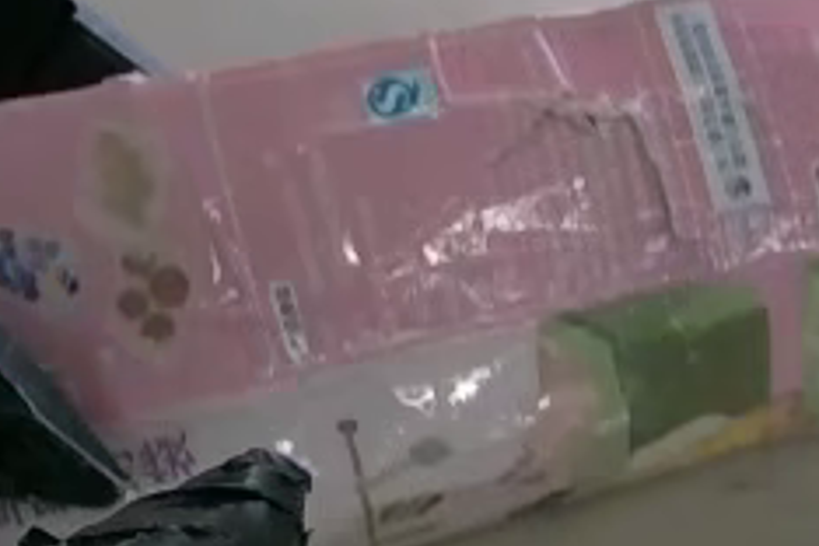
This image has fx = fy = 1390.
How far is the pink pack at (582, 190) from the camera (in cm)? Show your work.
Actual size ≈ 7.1 cm
Edges: (555, 20), (629, 475)
Size in the image = √((629 − 555)² + (475 − 20)²) = 461 px
Distance = focal length × actual size / size in the image = 1390 × 7.1 / 461 = 21.4 cm
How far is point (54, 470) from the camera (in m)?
0.179
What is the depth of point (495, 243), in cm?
19.8
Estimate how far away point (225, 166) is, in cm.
19.4
